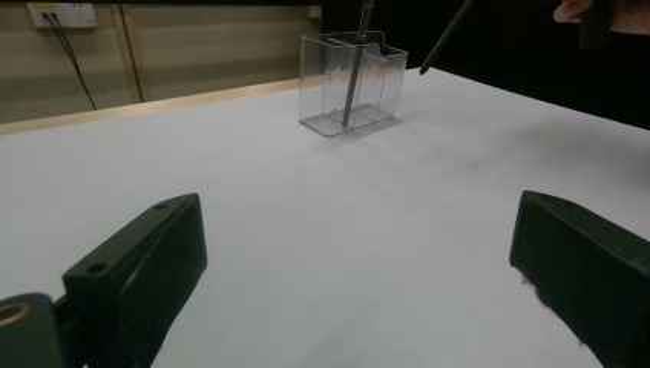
Prompt: What distance is there between the spot at pixel [627, 299] and the organiser at [338, 108]?
a. 163 millimeters b. 330 millimeters
Response: b

Prompt: What distance is there between the spot at pixel [282, 325] and the spot at pixel [324, 333]?
a. 23 millimeters b. 11 millimeters
Response: a

Prompt: What distance is there between the spot at pixel [399, 154] and the spot at pixel [154, 164]?
a. 68 millimeters b. 105 millimeters c. 161 millimeters d. 247 millimeters
Response: d

Prompt: What distance is there between the spot at pixel [397, 109] and the spot at pixel [200, 83]?
a. 1277 millimeters b. 2576 millimeters
Response: a

